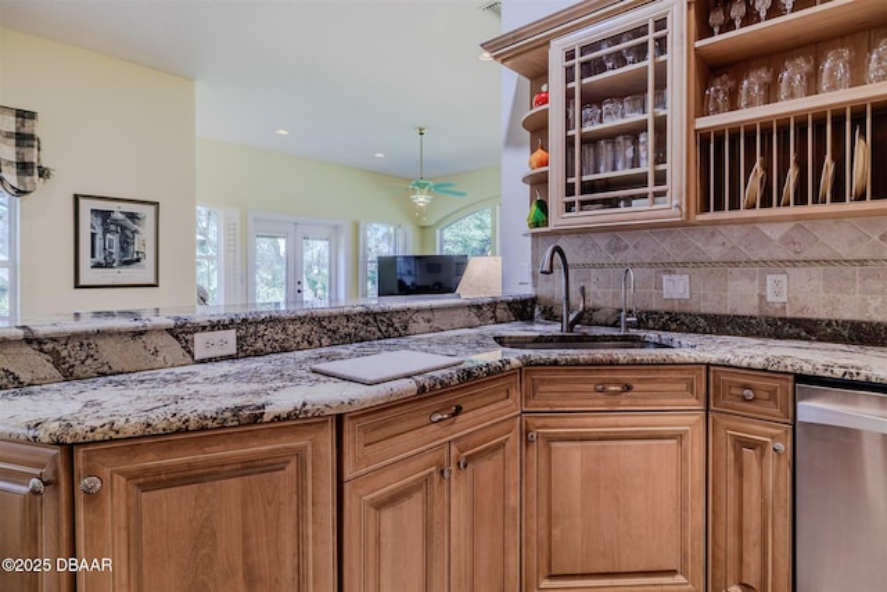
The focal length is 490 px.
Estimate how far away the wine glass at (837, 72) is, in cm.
166.6
